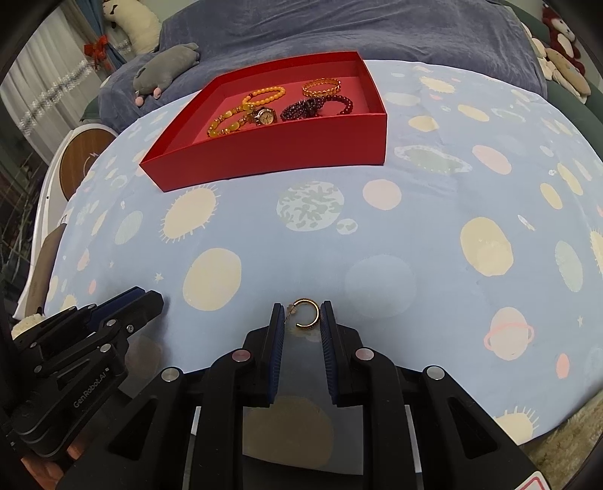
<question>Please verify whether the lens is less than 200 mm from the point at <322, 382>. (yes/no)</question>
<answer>yes</answer>
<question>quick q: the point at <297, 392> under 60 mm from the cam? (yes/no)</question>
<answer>no</answer>
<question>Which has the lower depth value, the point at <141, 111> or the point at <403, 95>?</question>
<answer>the point at <403, 95></answer>
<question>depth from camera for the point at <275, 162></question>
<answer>about 188 mm</answer>
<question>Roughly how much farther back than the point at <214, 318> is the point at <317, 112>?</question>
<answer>about 93 mm</answer>
